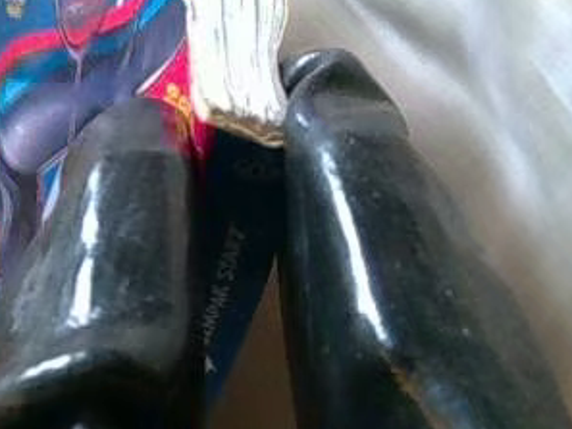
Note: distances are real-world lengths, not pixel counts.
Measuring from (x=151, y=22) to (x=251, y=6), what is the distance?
20 millimetres

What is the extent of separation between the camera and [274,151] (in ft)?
0.264

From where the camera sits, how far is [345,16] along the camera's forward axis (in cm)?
16.4

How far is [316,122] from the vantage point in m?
0.076

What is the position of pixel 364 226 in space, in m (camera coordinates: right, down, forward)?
(0.006, 0.001, 0.064)

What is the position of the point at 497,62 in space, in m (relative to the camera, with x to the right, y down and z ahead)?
(0.036, -0.026, 0.136)

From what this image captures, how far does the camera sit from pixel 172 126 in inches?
2.98

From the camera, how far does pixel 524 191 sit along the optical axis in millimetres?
127

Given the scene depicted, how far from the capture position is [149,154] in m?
0.068

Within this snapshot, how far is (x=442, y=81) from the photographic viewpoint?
14.3 cm

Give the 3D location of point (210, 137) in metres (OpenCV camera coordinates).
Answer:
(-0.008, -0.008, 0.078)

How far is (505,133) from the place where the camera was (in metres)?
0.132

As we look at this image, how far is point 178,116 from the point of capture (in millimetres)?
79
